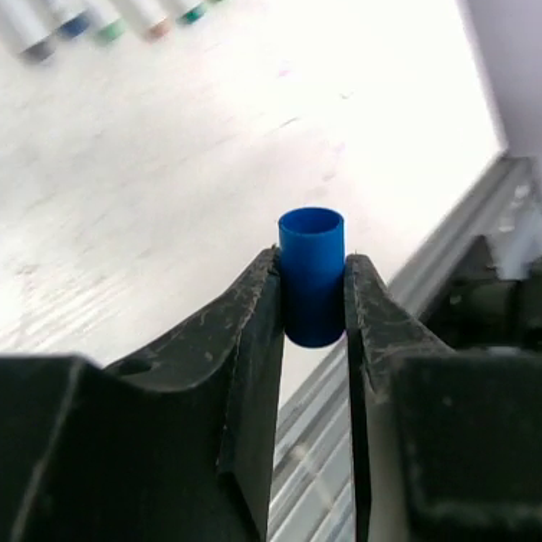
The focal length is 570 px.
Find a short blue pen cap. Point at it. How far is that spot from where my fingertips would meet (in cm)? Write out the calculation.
Where the fingertips would meet: pixel (316, 265), depth ≈ 14.9 cm
Short blue pen cap: pixel (312, 273), depth ≈ 12.8 cm
Forward = object depth - fingertip depth = 12.8 - 14.9 = -2.1 cm
Right of the fingertips ≈ 0.0 cm
Down from the fingertips ≈ -0.1 cm
Total distance = √(forward² + right² + down²) = √((-2.1)² + 0.0² + (-0.1)²) = 2.1 cm
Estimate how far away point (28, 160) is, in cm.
25.1
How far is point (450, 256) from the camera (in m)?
0.53
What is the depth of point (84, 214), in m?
0.27
